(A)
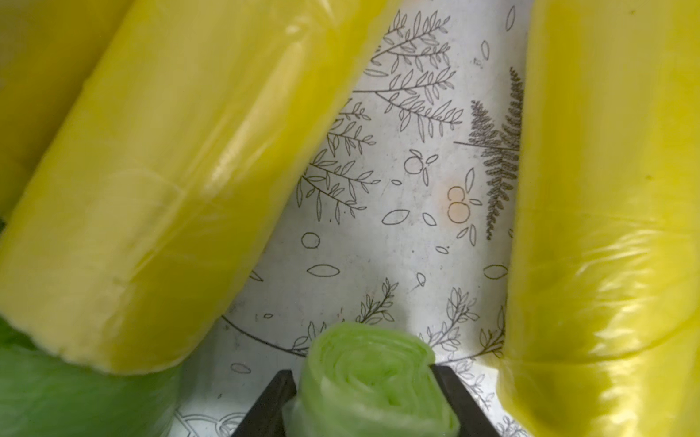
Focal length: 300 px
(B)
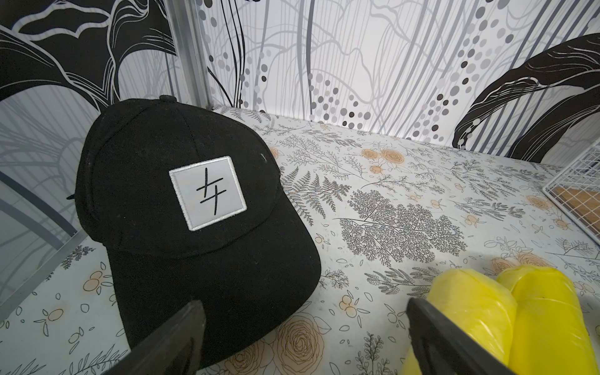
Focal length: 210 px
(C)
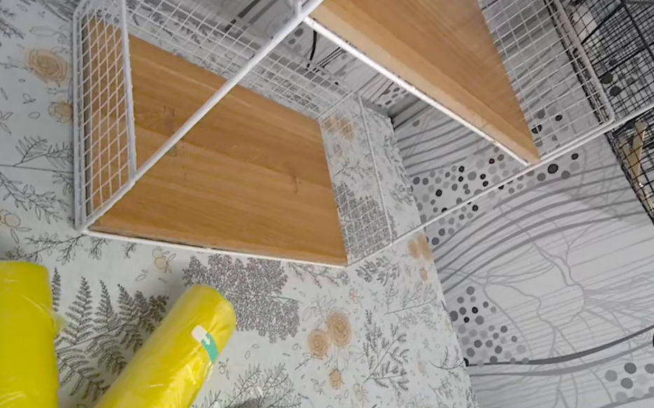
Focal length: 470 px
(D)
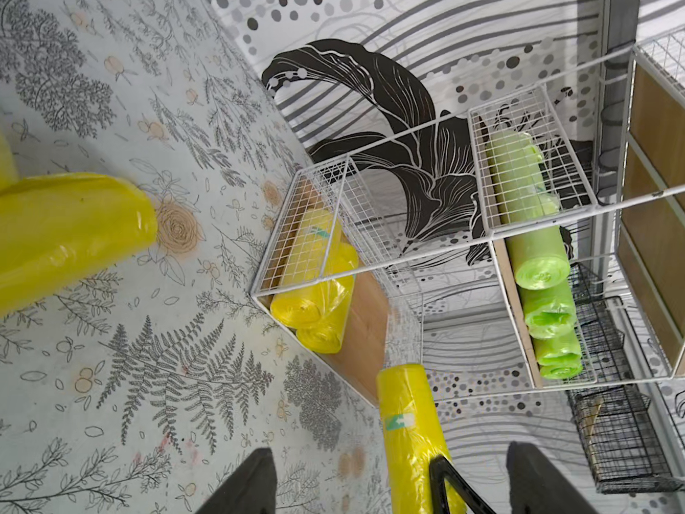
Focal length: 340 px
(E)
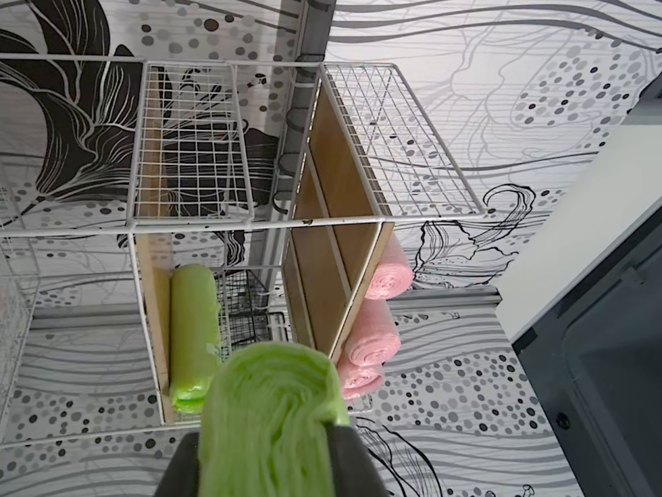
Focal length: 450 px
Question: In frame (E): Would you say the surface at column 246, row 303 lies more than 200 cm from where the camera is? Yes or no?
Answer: No

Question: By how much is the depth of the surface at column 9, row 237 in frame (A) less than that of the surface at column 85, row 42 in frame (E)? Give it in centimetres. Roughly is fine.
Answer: 39 cm

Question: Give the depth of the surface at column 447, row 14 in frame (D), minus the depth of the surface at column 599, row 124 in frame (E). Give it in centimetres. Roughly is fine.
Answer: -34 cm

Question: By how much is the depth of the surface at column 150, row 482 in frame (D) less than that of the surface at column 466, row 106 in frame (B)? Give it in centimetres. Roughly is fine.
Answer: 15 cm

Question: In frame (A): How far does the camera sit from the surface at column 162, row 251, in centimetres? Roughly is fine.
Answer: Approx. 6 cm

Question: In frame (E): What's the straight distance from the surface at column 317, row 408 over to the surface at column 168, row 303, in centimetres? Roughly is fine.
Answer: Approx. 40 cm

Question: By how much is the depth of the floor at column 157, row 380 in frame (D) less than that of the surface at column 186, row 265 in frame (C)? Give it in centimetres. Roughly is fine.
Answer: 15 cm

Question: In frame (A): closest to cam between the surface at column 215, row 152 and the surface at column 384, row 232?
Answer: The surface at column 215, row 152

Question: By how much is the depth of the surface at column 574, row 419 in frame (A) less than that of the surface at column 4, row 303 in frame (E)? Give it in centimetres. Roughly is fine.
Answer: 55 cm

